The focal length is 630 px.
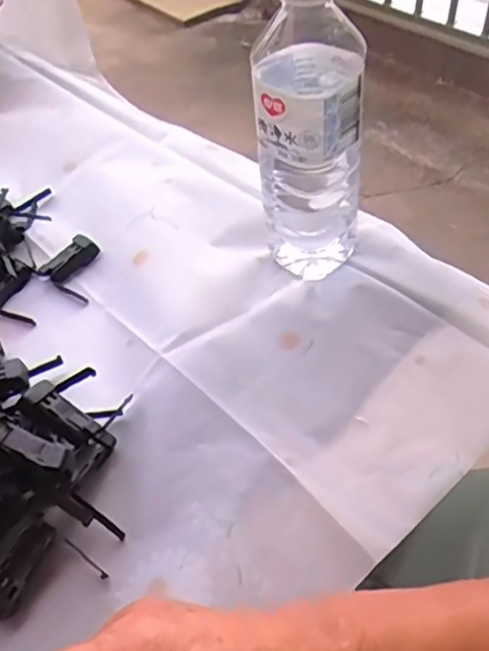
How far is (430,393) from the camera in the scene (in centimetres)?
39.8

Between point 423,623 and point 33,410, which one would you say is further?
point 33,410

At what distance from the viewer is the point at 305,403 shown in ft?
1.29

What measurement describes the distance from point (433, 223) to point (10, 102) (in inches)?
40.69

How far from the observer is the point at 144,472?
36.9 centimetres

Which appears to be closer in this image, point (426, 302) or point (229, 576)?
point (229, 576)

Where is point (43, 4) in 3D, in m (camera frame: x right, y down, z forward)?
(-0.266, -0.425, 0.839)

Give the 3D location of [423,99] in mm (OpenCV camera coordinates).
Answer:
(557, -704, 1954)

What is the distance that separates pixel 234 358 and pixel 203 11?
6.526 ft

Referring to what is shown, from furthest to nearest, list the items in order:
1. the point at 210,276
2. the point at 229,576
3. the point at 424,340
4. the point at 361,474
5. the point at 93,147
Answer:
the point at 93,147, the point at 210,276, the point at 424,340, the point at 361,474, the point at 229,576

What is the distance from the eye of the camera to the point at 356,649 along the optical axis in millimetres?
241

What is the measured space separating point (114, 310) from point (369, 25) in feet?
5.96

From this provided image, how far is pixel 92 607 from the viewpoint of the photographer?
321 millimetres

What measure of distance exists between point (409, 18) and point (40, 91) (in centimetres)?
162.7

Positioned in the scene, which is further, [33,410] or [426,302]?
[426,302]

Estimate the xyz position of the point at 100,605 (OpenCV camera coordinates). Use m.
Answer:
(-0.073, 0.141, 0.321)

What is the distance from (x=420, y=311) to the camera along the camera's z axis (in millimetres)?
434

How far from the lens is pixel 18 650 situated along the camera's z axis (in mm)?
313

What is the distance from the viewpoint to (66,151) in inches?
23.77

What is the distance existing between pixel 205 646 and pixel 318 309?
0.26 m

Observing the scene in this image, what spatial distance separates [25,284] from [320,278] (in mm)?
229

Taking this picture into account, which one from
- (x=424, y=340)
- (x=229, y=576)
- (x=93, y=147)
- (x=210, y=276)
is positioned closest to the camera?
(x=229, y=576)

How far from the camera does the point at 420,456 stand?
1.206 feet
